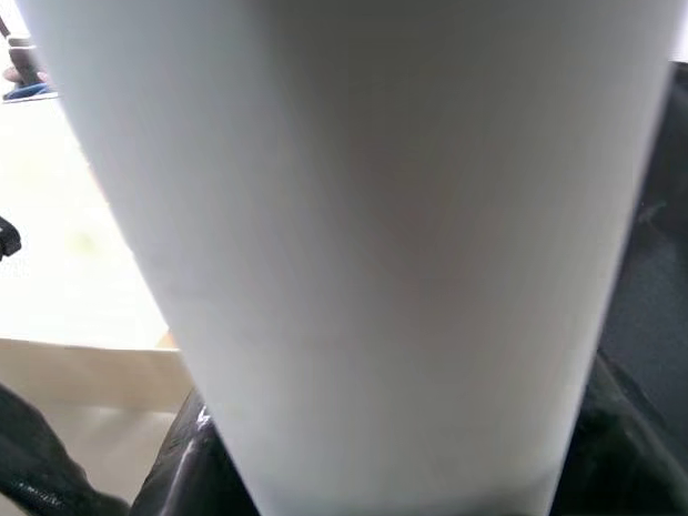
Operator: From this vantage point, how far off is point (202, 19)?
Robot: 0.04 m
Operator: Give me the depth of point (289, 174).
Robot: 0.04 m
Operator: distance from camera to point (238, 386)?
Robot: 0.06 m
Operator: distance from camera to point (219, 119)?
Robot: 0.04 m
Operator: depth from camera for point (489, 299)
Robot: 0.05 m
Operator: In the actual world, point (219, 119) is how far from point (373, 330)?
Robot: 0.03 m
